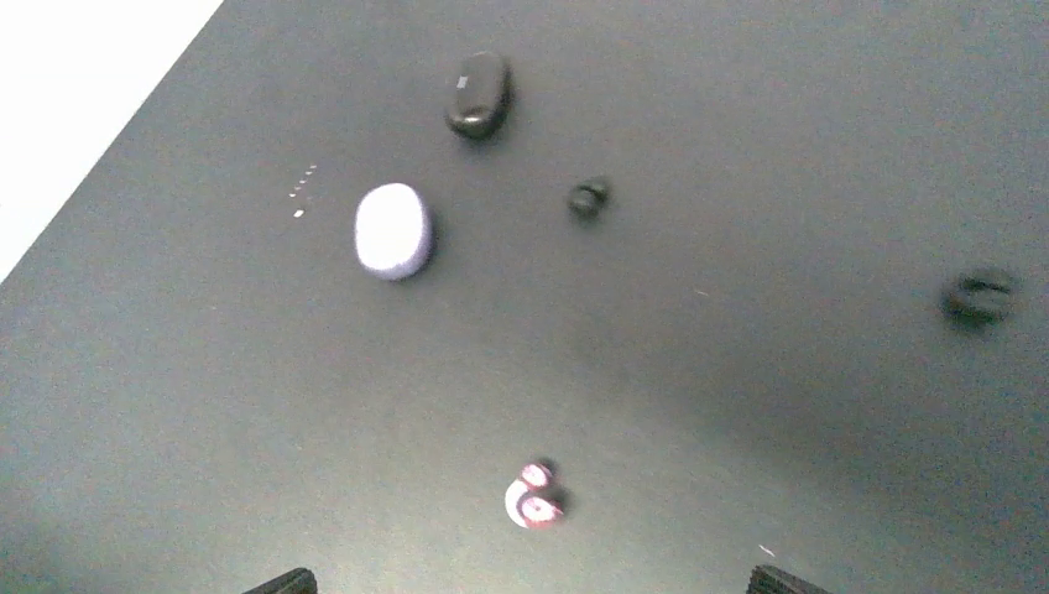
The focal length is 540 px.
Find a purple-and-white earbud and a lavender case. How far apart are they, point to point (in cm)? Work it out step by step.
Purple-and-white earbud: pixel (535, 503), depth ~ 24.8 cm
Lavender case: pixel (395, 230), depth ~ 32.3 cm
Offset across the image ~ 15.8 cm
Depth offset = 32.3 - 24.8 = 7.5 cm
Distance = sqrt(offset across the image**2 + depth offset**2) = sqrt(15.8**2 + 7.5**2) = 17.5 cm
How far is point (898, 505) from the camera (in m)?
0.217
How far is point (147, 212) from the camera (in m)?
0.451
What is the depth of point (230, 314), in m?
0.374
